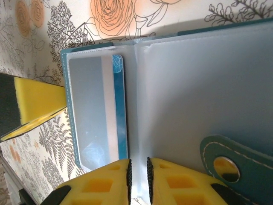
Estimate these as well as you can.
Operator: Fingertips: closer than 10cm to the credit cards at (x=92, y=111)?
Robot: yes
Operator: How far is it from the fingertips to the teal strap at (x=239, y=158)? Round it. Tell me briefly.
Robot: Approximately 5cm.
